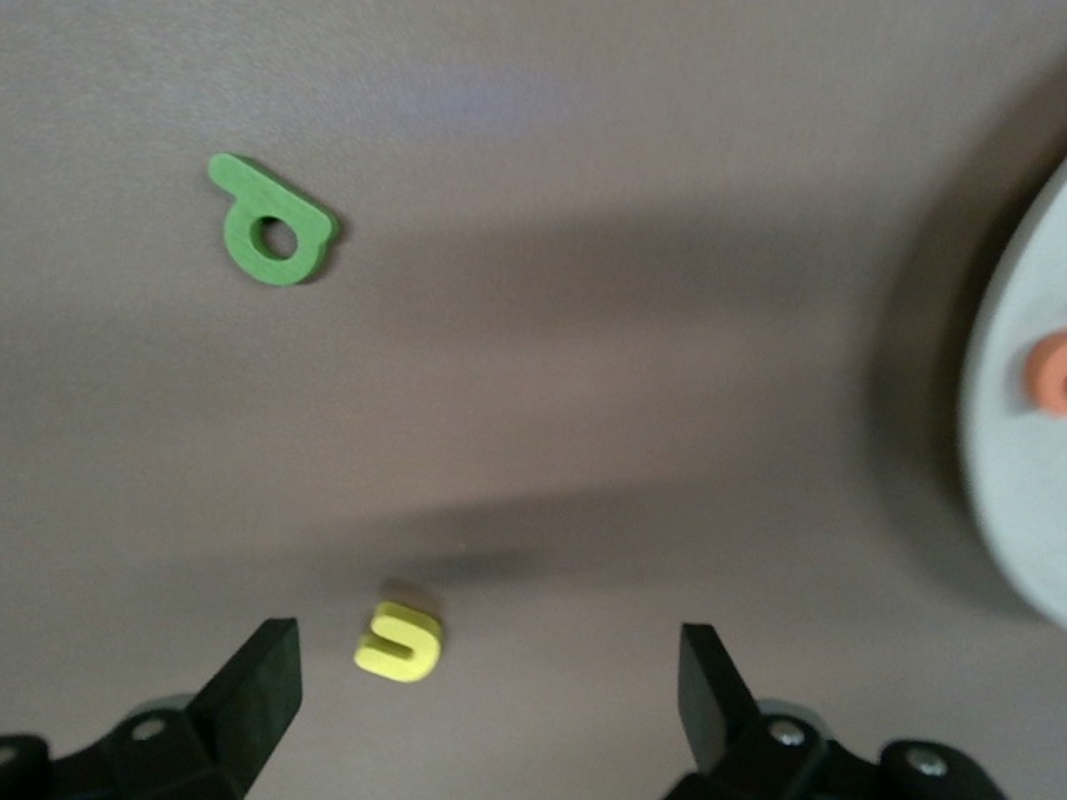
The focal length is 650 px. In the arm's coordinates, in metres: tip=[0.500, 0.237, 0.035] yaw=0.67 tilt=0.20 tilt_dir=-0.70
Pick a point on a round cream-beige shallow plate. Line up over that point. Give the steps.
Round cream-beige shallow plate: pixel (1017, 484)
Going straight down, the gripper lands at: (496, 547)
Error right in the picture ≈ 0.162 m
Error up in the picture ≈ 0.020 m
Picture right, in the arm's axes = (cos(yaw), sin(yaw)) = (cos(0.67), sin(0.67)) = (0.784, 0.621)
Picture up, in the arm's axes = (-sin(yaw), cos(yaw)) = (-0.621, 0.784)
Move = error right * picture right + error up * picture up = 0.162 * (0.784, 0.621) + 0.020 * (-0.621, 0.784) = (0.115, 0.116) m
Target = tip + move = (0.500, 0.237) + (0.115, 0.116) = (0.615, 0.353) m
Length of the move = sqrt(0.115^2 + 0.116^2) = 0.163 m
Lined up to begin with (within 0.02 m)? 0.163 >= 0.02, so no
